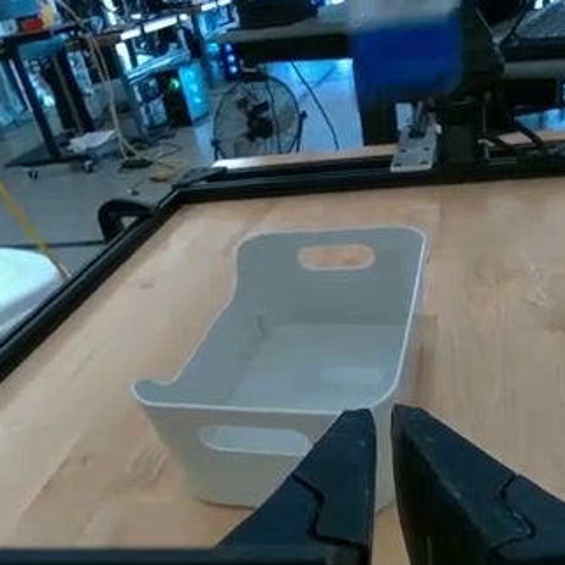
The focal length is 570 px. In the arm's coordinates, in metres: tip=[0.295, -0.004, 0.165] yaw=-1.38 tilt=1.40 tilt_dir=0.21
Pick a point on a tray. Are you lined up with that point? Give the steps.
Tray: at (283, 358)
Where the gripper would land if it went straight down: below the image
Gap right in the image ≈ -0.065 m
Gap up in the image ≈ 0.285 m
Image right, in the arm's axes = (cos(yaw), sin(yaw)) = (cos(-1.38), sin(-1.38)) = (0.190, -0.982)
Image up, in the arm's axes = (-sin(yaw), cos(yaw)) = (0.982, 0.190)
Move = gap right × image right + gap up × image up = -0.065 × (0.190, -0.982) + 0.285 × (0.982, 0.190) = (0.268, 0.118) m
Goal = tip + move = (0.295, -0.004) + (0.268, 0.118) = (0.563, 0.114) m
Distance to move = √(0.268² + 0.118²) = 0.293 m
Lined up (within 0.02 m)? 0.293 ≥ 0.02, so no
